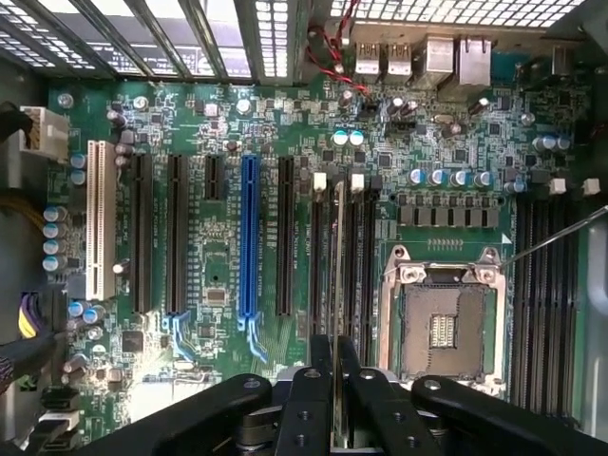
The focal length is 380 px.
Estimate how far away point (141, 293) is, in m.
0.206
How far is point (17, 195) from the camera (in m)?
0.195
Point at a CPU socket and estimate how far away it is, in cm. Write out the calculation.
Location: (442, 328)
Edge pixels: (379, 318), (504, 321)
Size in pixels = sqrt((504 - 379)^2 + (321 - 318)^2) = 125 px
Physical size: about 7.7 cm
Distance from the camera = focal length * physical size / size in pixels = 380 * 7.7 / 125 = 23.4 cm
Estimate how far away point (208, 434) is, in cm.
8.6
